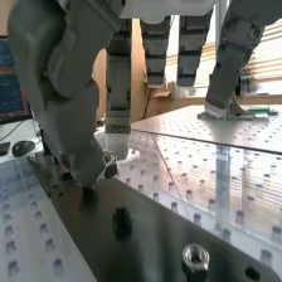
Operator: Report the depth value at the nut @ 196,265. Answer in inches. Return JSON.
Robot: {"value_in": 3.2}
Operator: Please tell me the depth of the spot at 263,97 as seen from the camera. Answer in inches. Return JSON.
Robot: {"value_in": 79.5}
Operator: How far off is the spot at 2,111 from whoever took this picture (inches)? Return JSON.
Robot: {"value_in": 32.8}
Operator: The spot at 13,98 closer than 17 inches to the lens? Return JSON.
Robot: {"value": false}
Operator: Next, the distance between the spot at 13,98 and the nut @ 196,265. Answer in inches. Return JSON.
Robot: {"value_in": 41.2}
